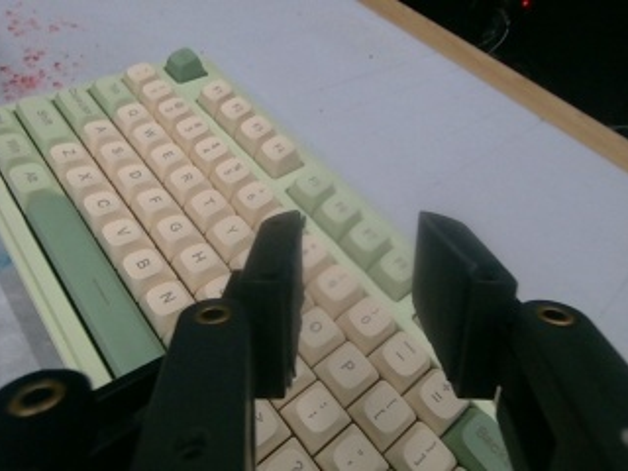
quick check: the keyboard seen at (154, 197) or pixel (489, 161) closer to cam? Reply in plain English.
I'd say the keyboard seen at (154, 197).

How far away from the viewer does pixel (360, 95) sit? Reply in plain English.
13.1 inches or so.

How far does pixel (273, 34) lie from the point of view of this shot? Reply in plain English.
It's 14.7 inches away.

